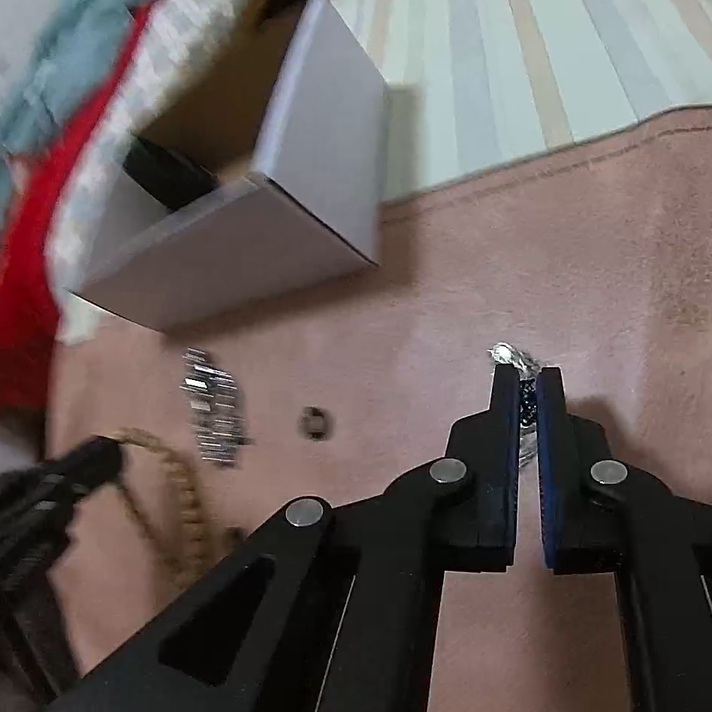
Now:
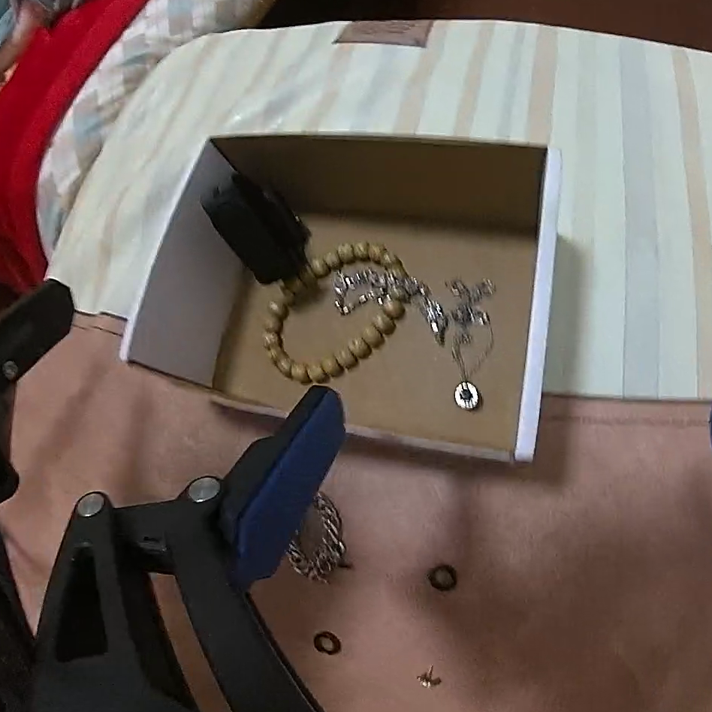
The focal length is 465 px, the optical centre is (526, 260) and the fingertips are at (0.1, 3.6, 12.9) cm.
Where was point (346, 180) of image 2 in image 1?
[228, 125]
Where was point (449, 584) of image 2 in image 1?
[322, 430]
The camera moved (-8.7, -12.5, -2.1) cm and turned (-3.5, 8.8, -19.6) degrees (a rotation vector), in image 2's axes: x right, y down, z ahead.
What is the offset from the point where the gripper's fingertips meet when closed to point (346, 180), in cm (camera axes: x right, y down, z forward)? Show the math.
In image 1: (228, 125)
Lens distortion: too large to triangulate
Depth by eye ≈ 21.7 cm
Right of the camera ≈ -9.0 cm
Down from the camera ≈ -4.0 cm
Offset = (right, down, depth) - fingertips = (-9.0, -4.0, 21.7) - (0.1, 3.6, 12.9) = (-9.1, -7.6, 8.8) cm
Between the fingers? no
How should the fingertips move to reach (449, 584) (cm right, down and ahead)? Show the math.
In image 1: (322, 430)
Lens distortion: too large to triangulate
Depth by eye ≈ 17.2 cm
Right of the camera ≈ -3.5 cm
Down from the camera ≈ 14.8 cm
Offset = (right, down, depth) - fingertips = (-3.5, 14.8, 17.2) - (0.1, 3.6, 12.9) = (-3.6, 11.2, 4.3) cm
Between the fingers? no
